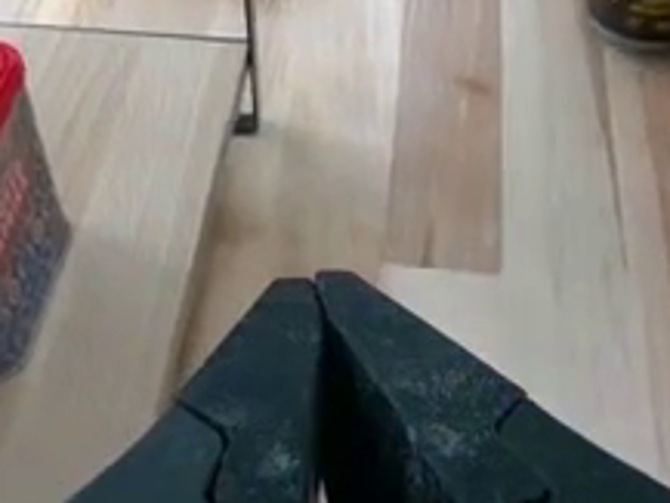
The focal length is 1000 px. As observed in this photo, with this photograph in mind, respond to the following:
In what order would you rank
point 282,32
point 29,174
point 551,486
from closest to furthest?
point 551,486
point 29,174
point 282,32

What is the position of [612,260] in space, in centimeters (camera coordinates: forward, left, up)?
(38.2, -10.0, -0.2)

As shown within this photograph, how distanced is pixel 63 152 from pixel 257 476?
30.5 cm

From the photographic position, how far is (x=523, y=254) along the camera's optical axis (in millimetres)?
383

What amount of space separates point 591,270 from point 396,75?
0.12m

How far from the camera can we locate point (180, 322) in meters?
0.31

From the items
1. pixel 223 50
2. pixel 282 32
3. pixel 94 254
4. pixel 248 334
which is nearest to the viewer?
pixel 248 334

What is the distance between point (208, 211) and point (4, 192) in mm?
86

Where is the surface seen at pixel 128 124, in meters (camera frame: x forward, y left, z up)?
(0.359, 0.076, 0.046)

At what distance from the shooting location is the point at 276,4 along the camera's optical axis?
467mm

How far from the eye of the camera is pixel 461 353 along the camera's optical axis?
0.278ft

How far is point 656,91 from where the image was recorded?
435 mm

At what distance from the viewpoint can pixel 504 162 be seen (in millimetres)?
411

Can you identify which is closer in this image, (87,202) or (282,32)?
(87,202)

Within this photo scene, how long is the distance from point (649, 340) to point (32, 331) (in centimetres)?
20.8

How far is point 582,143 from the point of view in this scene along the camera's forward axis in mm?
417

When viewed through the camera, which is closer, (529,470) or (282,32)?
(529,470)

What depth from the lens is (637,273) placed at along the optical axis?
0.38m

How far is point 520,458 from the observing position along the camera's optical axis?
6.8cm

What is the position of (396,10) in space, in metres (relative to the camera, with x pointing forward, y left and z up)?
(0.466, -0.028, 0.113)

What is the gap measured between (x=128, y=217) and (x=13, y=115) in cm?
7.2

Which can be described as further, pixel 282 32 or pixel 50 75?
pixel 282 32

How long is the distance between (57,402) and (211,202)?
0.09m
